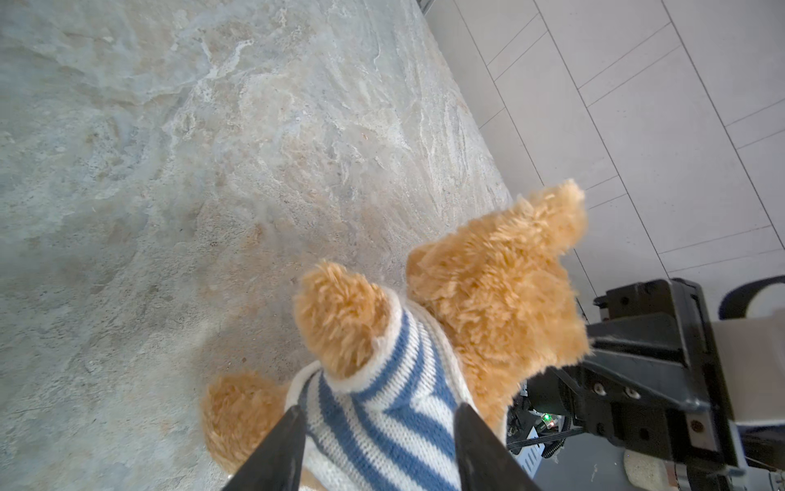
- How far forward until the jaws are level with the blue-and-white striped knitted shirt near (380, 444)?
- 15mm
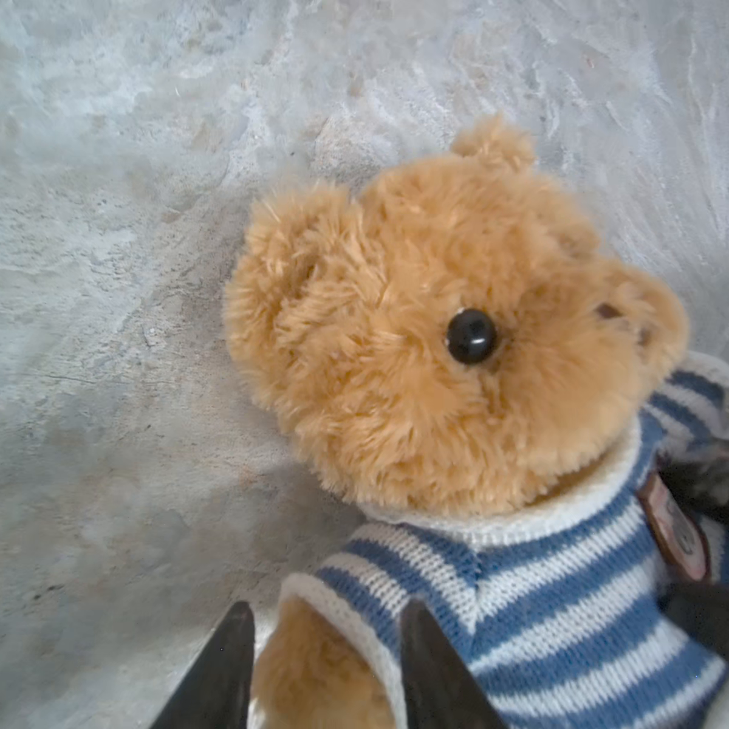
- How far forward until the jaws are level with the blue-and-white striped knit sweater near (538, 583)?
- 22mm
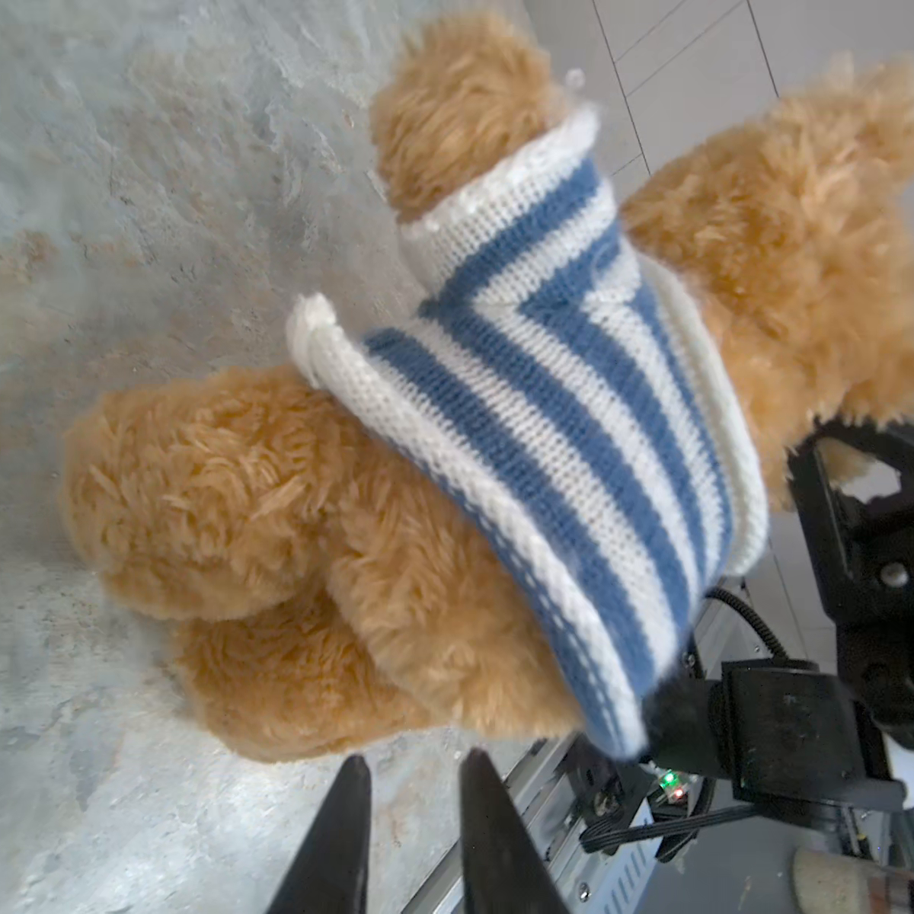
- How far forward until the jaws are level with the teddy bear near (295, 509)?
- 32mm
